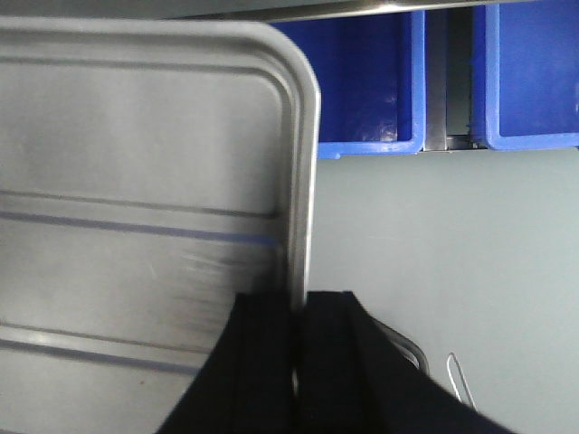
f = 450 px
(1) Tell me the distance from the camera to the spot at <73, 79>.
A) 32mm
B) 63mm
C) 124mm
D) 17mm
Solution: C
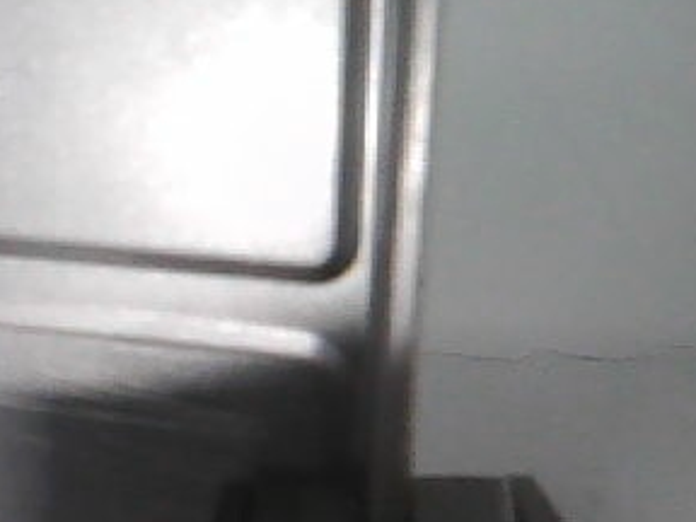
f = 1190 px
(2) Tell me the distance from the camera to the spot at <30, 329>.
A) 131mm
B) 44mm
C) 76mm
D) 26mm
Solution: A
